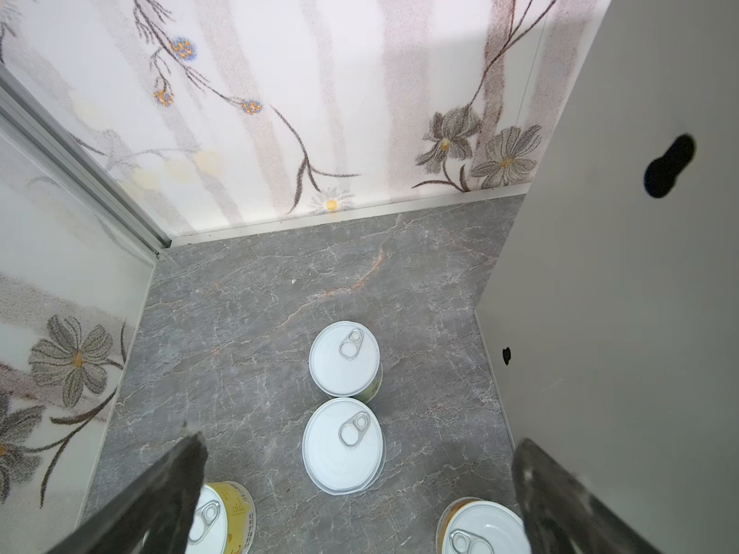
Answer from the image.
[request] How far away does the white-lidded can at 342,446 sit from the point where this was shot? Answer in mm.
[reply] Around 286 mm.
[request] What's the z-distance of the surface at 632,171 from the camera? Answer in mm.
[reply] Around 139 mm.
[request] Less than 630 mm between the lens and the surface at 30,82? True or false?
[reply] True.
[request] What's the distance from my viewpoint to the surface at 269,246? Answer in mm.
[reply] Around 485 mm.
[request] whats closer to the camera the surface at 373,406 or the surface at 126,193
[reply] The surface at 373,406.
[request] How far is the surface at 530,75 from me, looking through this camera? Answer in mm.
[reply] Around 400 mm.
[request] the camera and the surface at 200,405 less than 200 mm apart? True or false?
[reply] False.
